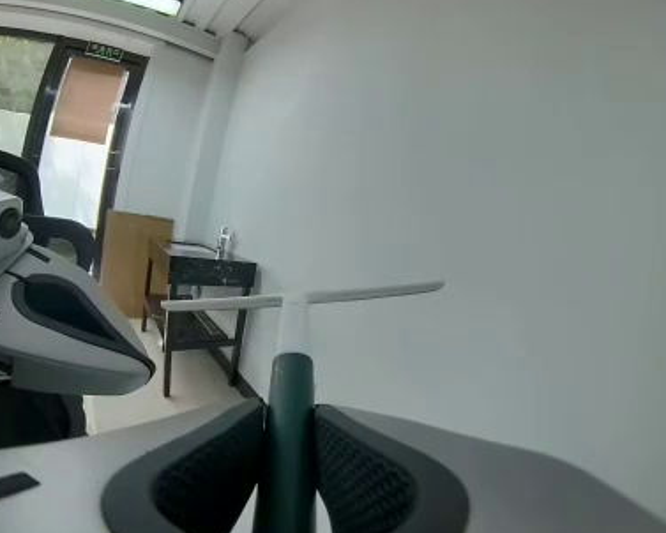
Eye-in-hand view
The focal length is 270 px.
(1) What's the range from the camera to the squeegee near (292, 457), in mm? A rough figure will do.
Solution: Around 94 mm
(2) What's the camera's distance to the surface at (124, 263), in mm? A rough figure will do.
Solution: Around 1982 mm
(3) Need the closer of the surface at (391, 304) and the surface at (317, 41) to the camera.
Solution: The surface at (391, 304)
(4) What's the depth to the surface at (168, 156), in mm? A rough figure will do.
Solution: Around 2083 mm
(5) Who's farther from the camera here, the surface at (368, 27) or the surface at (212, 119)?
Solution: The surface at (212, 119)
(6) Can you tell how far the surface at (338, 345) is from the camera, in mm? A rough figure will do.
Solution: Around 1036 mm
(7) How far from the surface at (368, 27) is the squeegee near (292, 457), in mm? A rough figure will do.
Solution: Around 1529 mm
